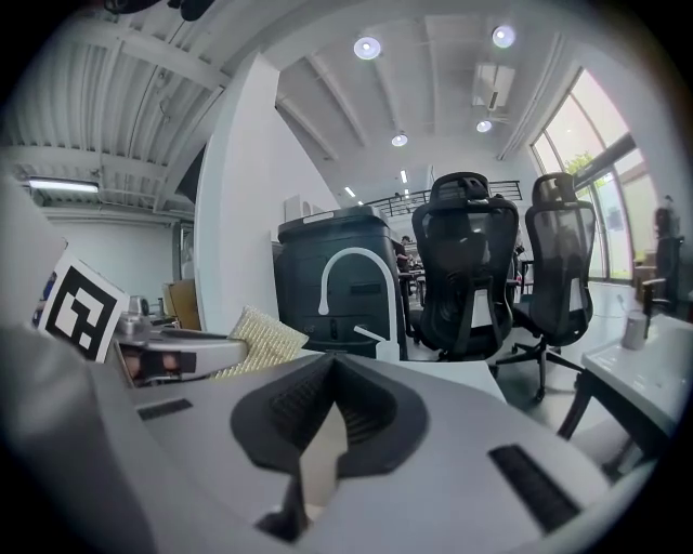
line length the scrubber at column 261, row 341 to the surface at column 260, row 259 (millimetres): 520
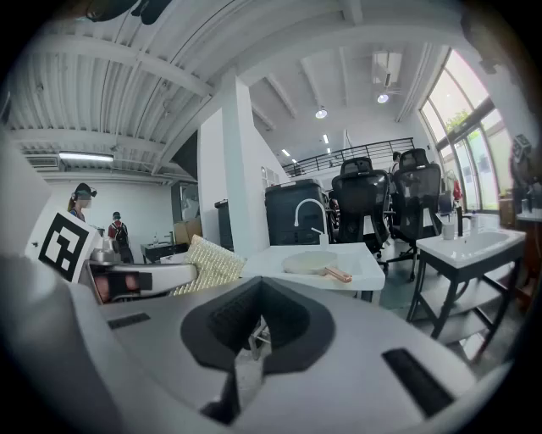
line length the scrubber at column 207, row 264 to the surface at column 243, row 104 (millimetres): 1442
